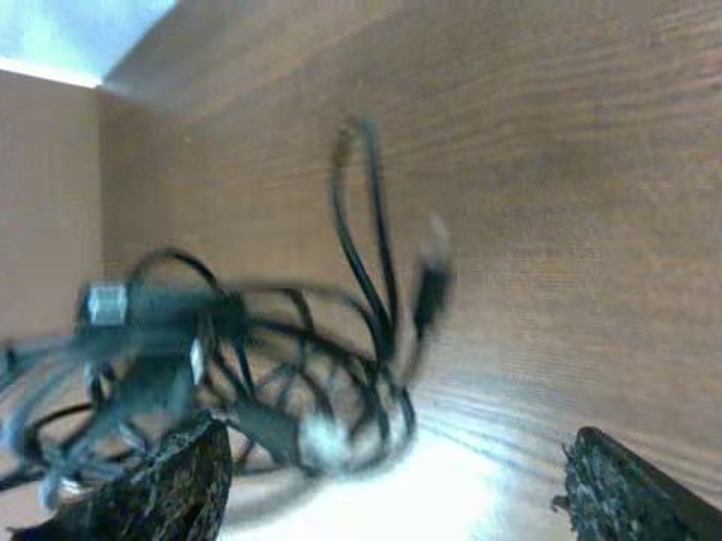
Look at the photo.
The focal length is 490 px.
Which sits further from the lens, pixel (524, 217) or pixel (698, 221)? pixel (524, 217)
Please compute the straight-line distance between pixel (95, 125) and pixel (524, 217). 843 mm
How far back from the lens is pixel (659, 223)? 191 mm
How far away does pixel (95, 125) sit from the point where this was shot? 860 mm
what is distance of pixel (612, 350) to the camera 207 mm
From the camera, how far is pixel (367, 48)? 328 mm
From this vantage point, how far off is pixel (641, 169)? 195 mm
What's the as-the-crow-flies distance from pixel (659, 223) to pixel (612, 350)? 59 mm
